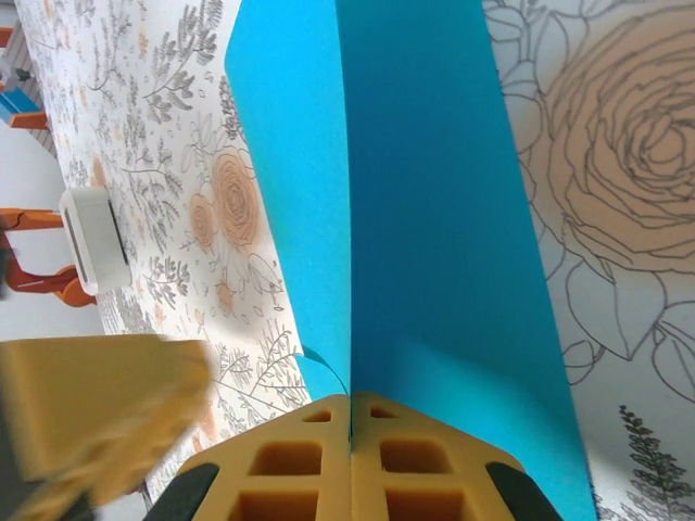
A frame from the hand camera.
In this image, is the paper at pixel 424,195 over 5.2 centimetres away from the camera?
yes
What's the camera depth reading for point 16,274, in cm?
57.4 centimetres
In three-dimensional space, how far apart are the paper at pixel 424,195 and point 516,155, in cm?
2.2 centimetres
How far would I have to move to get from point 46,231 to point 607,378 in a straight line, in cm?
70.8 centimetres
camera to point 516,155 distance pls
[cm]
8.0 centimetres
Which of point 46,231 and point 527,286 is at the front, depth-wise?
point 527,286
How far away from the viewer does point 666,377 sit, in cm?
6.9 centimetres
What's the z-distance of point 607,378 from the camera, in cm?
7.6 centimetres
